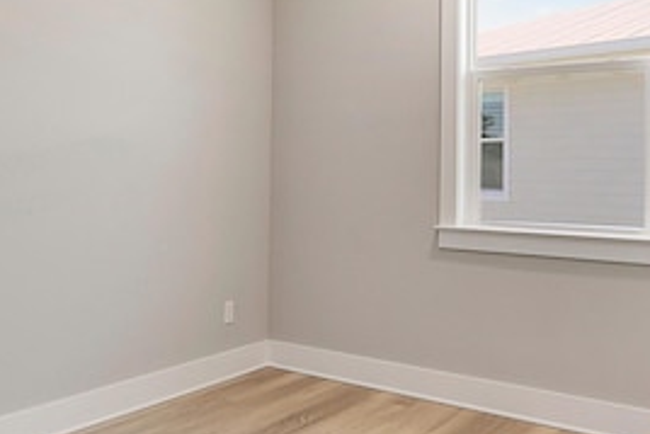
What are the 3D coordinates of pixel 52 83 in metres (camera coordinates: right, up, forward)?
(-1.14, 0.56, 2.97)

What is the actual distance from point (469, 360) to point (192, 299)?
1.39 metres

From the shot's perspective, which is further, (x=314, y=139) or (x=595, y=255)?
(x=314, y=139)

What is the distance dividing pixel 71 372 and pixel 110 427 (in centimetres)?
30

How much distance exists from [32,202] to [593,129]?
7.97 ft

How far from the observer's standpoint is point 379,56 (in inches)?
148

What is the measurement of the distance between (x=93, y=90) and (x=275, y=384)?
1771 mm

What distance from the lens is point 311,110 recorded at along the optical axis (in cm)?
402

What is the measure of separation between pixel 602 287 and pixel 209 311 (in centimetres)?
191

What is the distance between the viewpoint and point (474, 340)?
357cm

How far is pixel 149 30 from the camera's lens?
339cm

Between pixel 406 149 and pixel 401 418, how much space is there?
1291 mm

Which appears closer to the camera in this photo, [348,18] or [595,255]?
[595,255]

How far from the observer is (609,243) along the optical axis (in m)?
3.16

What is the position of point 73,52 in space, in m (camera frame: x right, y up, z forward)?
(-1.08, 0.71, 3.05)

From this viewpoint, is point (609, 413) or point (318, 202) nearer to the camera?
point (609, 413)

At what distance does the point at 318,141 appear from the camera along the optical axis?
401cm

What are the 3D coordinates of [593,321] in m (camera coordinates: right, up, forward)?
(1.15, -0.44, 3.24)

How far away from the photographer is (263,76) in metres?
4.10

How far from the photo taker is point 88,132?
10.3ft

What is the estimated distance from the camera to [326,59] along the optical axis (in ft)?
13.0
